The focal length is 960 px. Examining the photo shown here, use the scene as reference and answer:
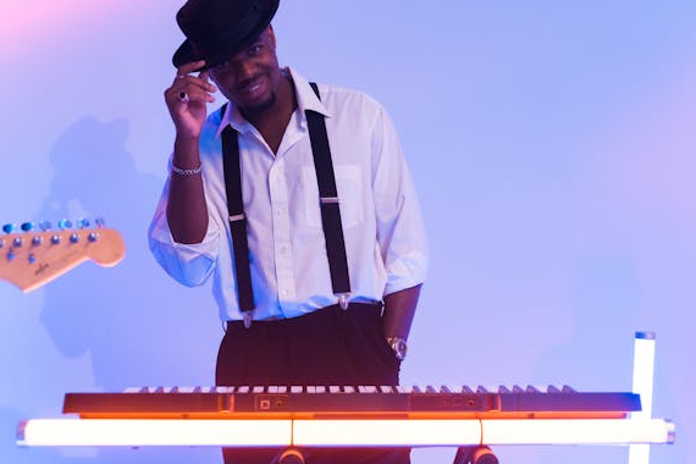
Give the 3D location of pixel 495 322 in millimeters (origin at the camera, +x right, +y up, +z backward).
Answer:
(598, -370, -3885)

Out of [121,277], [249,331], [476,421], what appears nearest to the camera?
[476,421]

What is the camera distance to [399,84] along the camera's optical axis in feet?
12.5

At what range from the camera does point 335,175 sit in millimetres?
2690

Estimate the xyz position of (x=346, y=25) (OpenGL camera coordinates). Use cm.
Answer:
(-1, 82, -378)

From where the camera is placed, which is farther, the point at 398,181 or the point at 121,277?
the point at 121,277

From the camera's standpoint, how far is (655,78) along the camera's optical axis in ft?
12.9

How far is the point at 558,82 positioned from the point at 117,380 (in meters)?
2.11

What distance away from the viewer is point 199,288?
12.4 ft

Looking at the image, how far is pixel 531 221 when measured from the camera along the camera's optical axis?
12.7ft

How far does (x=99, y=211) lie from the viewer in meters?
3.65

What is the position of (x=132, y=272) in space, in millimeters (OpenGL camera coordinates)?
(-819, -155, -3686)

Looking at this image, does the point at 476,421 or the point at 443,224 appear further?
the point at 443,224

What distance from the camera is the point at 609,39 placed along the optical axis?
391 cm

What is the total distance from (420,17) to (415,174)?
0.63 metres

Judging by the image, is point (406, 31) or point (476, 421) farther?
point (406, 31)

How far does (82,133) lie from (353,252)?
149 cm

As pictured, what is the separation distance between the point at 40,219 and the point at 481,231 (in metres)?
1.71

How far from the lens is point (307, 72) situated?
3764 mm

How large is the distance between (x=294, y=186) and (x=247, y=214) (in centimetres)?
15

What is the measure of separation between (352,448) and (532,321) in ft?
5.28

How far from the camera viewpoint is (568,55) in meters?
3.89

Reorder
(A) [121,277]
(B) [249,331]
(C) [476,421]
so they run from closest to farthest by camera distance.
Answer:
(C) [476,421] < (B) [249,331] < (A) [121,277]
